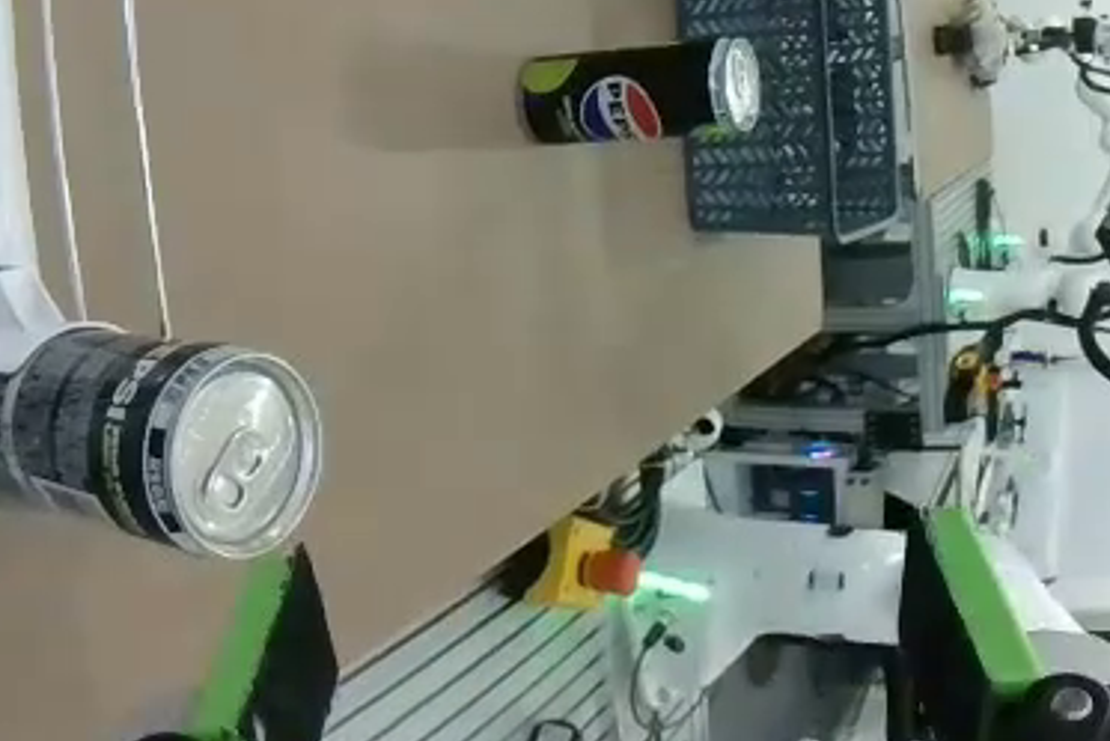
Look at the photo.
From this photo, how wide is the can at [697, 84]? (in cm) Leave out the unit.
5.2
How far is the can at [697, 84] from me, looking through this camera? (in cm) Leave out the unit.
58.8
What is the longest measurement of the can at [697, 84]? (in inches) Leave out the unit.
5.8
